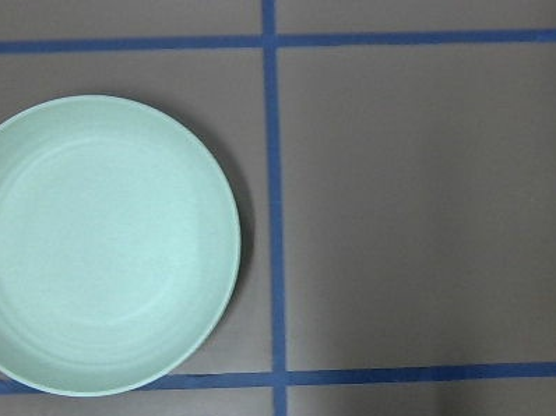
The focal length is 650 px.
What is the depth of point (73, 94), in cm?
46.5
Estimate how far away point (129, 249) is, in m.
0.45
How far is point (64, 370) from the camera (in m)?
0.44
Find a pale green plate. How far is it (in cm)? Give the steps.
Pixel: (90, 229)
Endpoints: (88, 97), (88, 394)
Span in pixels = 394 - 97 = 297 px
Physical span ≈ 19.9 cm
Depth = focal length × physical span / span in pixels = 650 × 19.9 / 297 = 43.6 cm
